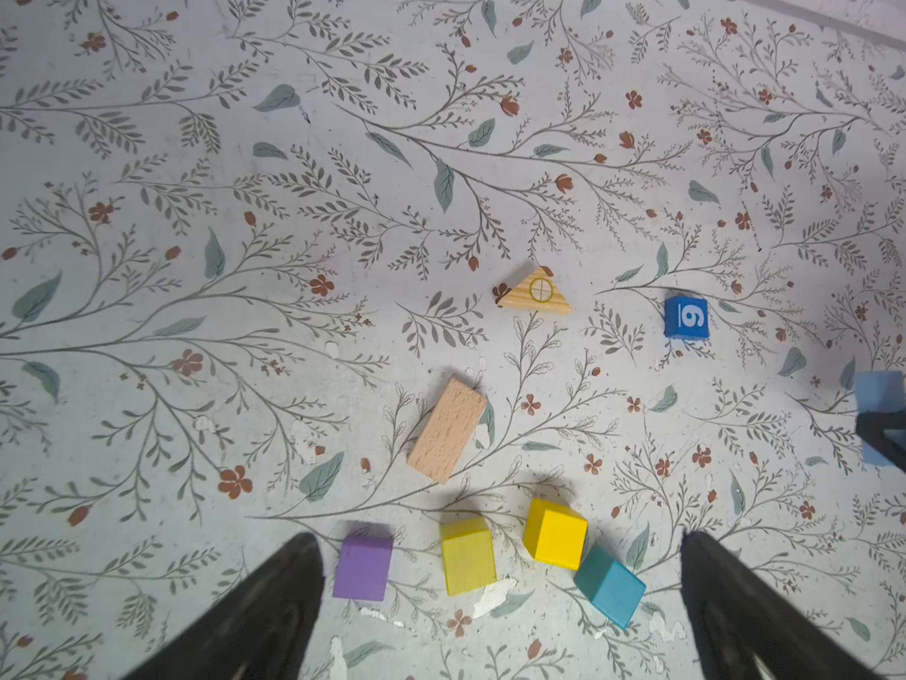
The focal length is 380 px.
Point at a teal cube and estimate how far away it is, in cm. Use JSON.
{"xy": [611, 586], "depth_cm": 24.7}
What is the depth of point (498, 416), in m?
0.28
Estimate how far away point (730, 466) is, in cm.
31.0
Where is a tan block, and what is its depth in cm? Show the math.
Location: (447, 430)
Edges: (427, 419), (469, 441)
Apparent size = √((469 - 427)² + (441 - 419)²) = 47 px
Physical size ≈ 3.1 cm
Distance from the camera = focal length × physical size / apparent size = 380 × 3.1 / 47 = 25.1 cm
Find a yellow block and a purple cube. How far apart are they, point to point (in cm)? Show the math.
Yellow block: pixel (466, 553), depth ≈ 23.2 cm
Purple cube: pixel (364, 562), depth ≈ 23.2 cm
Difference in the image plane ≈ 6.2 cm
Depth difference = 23.2 - 23.2 = 0.0 cm
Total distance = √(difference in the image plane² + depth difference²) = √(6.2² + 0.0²) = 6.2 cm
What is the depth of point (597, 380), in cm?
29.7
